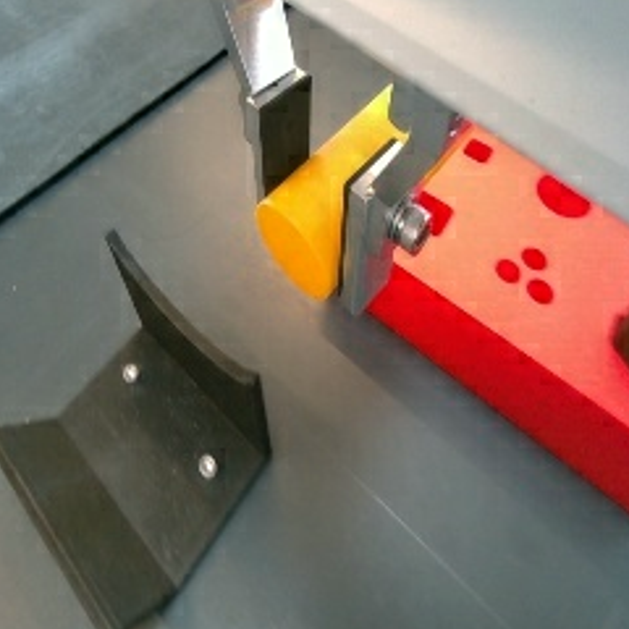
real distance pixel (150, 163) to pixel (224, 51) (cm): 15.4
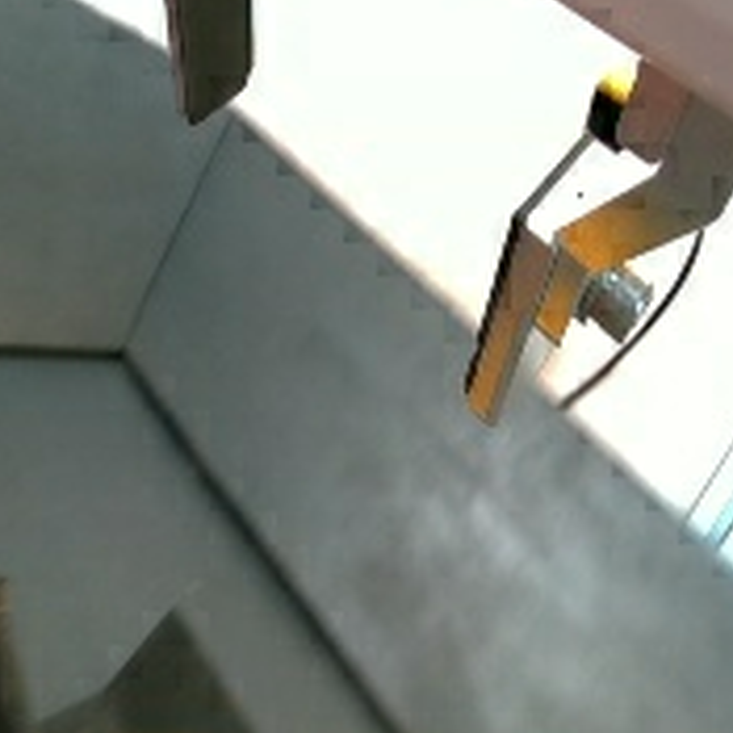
real distance pixel (542, 458) to pixel (69, 115) (cm): 38.0
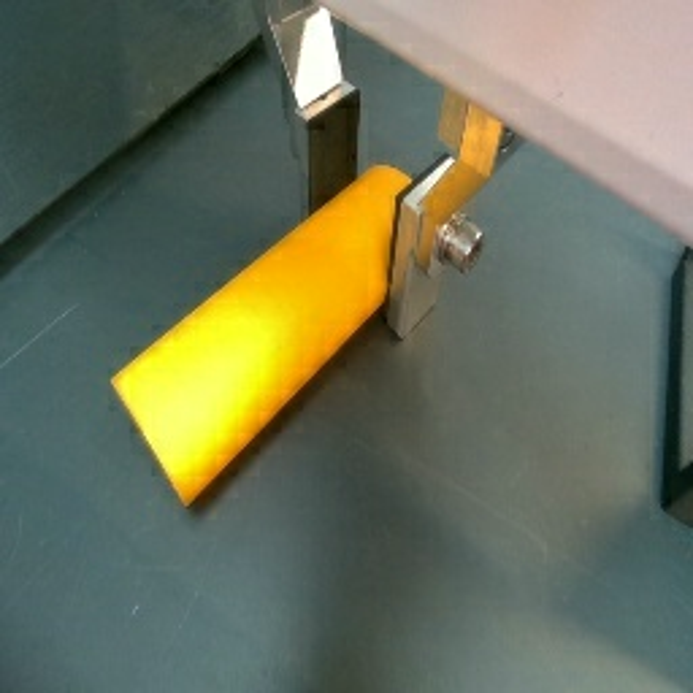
real distance pixel (621, 651) to pixel (125, 358) (cm): 14.6
